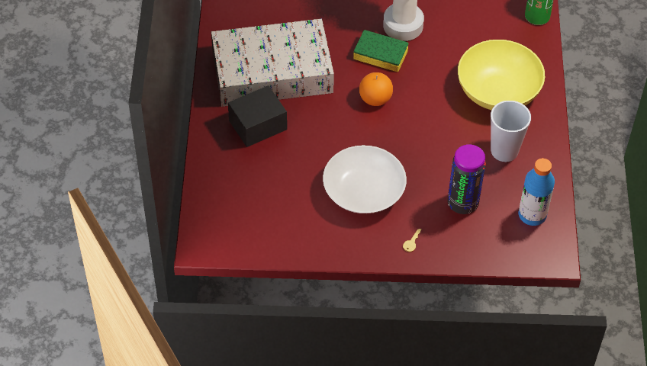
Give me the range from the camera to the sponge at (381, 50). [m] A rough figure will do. Around 3.1 meters.
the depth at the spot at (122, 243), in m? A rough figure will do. Around 3.6 meters.
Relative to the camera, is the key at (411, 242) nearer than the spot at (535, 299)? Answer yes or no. Yes.
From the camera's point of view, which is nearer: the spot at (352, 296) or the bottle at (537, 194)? The bottle at (537, 194).
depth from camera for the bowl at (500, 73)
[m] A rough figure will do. Around 3.1 meters.
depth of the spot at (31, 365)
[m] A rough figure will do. Around 3.4 meters.
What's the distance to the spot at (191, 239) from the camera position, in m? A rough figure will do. Around 2.8 meters.
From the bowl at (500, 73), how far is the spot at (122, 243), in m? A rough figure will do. Around 1.0 meters.
